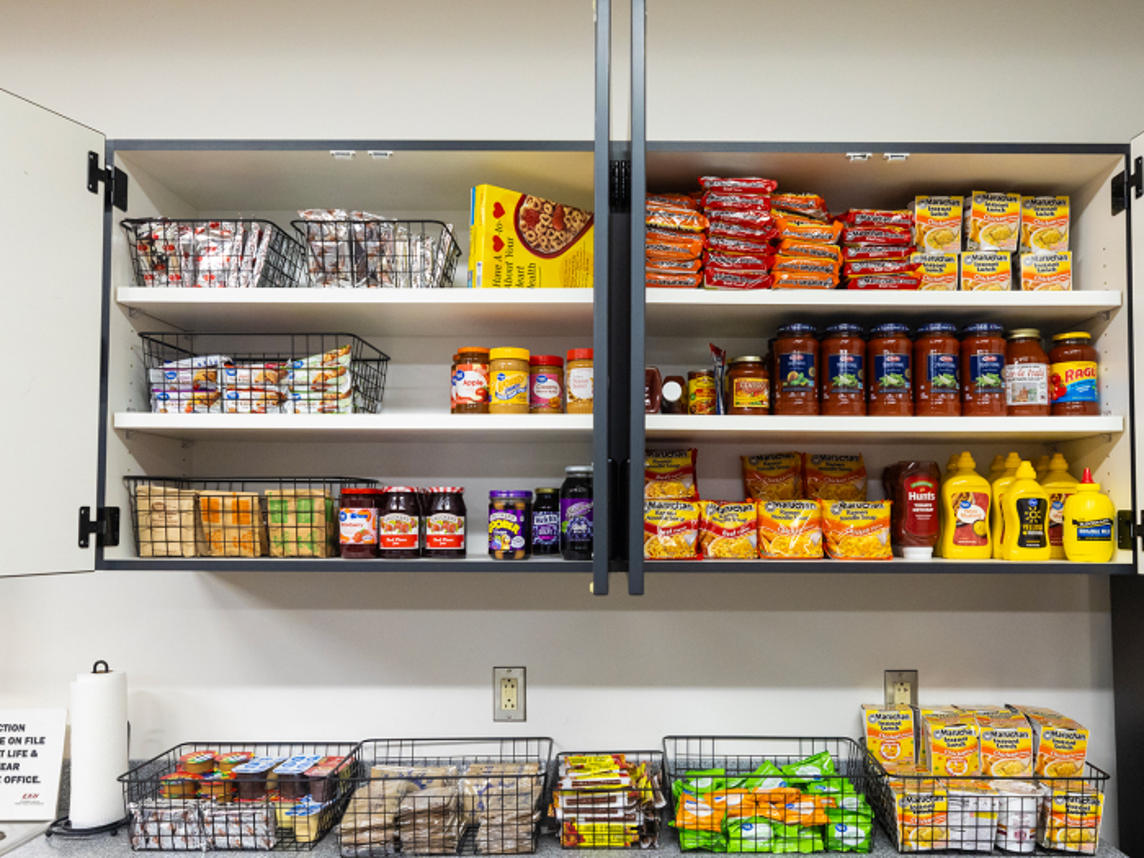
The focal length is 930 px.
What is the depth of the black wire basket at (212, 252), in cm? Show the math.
Edge pixels: (131, 252), (305, 254)
Real size ≈ 34.7 cm
Size in the image = √((305 - 131)² + (254 - 252)²) = 174 px
Distance from the camera = focal length × real size / size in the image = 930 × 34.7 / 174 = 185.5 cm
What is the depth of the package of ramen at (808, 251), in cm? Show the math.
Edge pixels: (776, 246), (841, 252)
Real size ≈ 13.2 cm
Size in the image = √((841 - 776)² + (252 - 246)²) = 65 px
Distance from the camera = focal length × real size / size in the image = 930 × 13.2 / 65 = 188.9 cm
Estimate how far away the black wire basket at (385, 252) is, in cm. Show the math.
Edge pixels: (304, 248), (457, 248)
Real size ≈ 31.1 cm
Size in the image = 457 - 304 = 153 px
Distance from the camera = focal length × real size / size in the image = 930 × 31.1 / 153 = 189.0 cm
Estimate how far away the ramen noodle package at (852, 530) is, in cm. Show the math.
Edge pixels: (823, 530), (890, 530)
Real size ≈ 13.2 cm
Size in the image = 890 - 823 = 67 px
Distance from the camera = focal length × real size / size in the image = 930 × 13.2 / 67 = 183.2 cm
